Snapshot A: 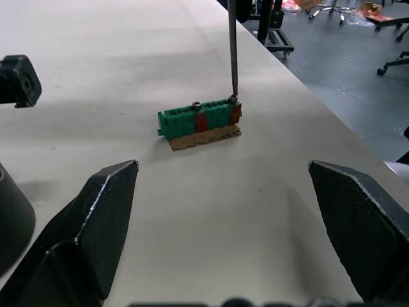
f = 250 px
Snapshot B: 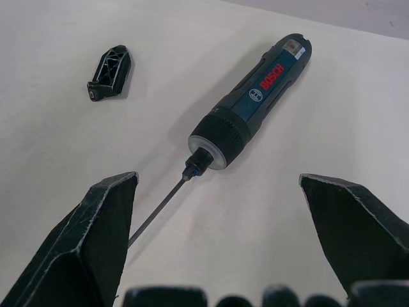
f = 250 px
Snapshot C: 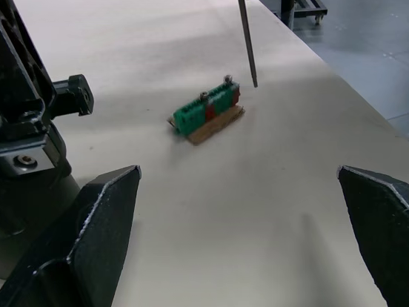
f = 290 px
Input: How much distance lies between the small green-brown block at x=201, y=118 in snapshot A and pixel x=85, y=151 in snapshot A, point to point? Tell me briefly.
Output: ~0.070 m
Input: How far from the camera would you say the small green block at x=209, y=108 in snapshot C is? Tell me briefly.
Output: The depth is 0.165 m.
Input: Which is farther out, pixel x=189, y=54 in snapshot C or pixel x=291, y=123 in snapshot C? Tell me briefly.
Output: The more distant is pixel x=189, y=54 in snapshot C.
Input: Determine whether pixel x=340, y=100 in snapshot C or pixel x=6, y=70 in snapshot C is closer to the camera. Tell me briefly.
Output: It looks like pixel x=6, y=70 in snapshot C is nearer.
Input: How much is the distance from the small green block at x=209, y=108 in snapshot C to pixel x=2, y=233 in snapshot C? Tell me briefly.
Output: The distance is about 0.111 m.
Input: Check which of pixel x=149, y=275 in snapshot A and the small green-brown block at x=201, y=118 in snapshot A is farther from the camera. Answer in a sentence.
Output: The small green-brown block at x=201, y=118 in snapshot A sits farther back.
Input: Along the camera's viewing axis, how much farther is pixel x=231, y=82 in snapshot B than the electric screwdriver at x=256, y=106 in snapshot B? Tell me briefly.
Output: Estimated 0.044 m.
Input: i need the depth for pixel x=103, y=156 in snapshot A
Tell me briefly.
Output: It's about 0.142 m away.
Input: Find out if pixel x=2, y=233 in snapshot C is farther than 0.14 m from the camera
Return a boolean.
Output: false
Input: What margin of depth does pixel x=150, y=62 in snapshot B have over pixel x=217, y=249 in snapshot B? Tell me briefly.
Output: It's 0.079 m farther away.
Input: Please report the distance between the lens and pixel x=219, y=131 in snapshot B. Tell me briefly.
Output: Its depth is about 0.177 m.
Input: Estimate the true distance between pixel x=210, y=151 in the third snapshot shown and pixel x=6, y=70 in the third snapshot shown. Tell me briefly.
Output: Roughly 0.111 m.
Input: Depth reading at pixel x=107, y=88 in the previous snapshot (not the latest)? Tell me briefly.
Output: 0.212 m, roughly.
